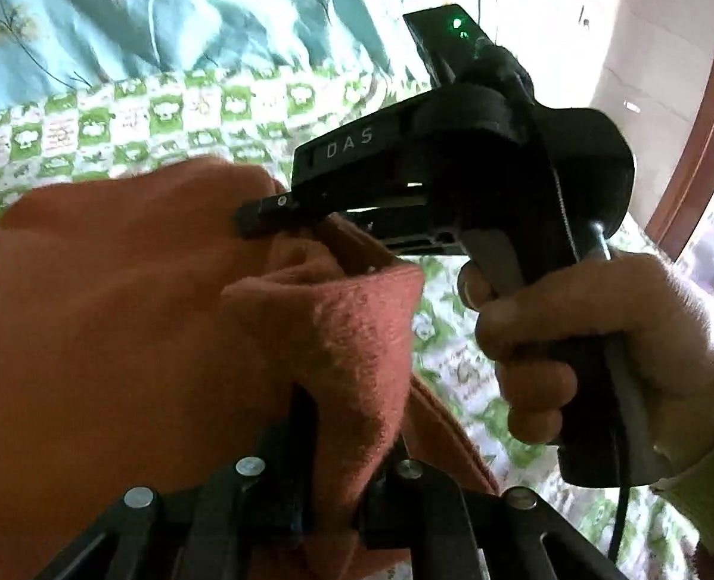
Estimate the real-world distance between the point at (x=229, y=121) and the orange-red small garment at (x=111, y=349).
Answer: 32.2 cm
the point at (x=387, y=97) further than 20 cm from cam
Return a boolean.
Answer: true
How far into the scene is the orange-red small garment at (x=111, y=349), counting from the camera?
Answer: 13.2 cm
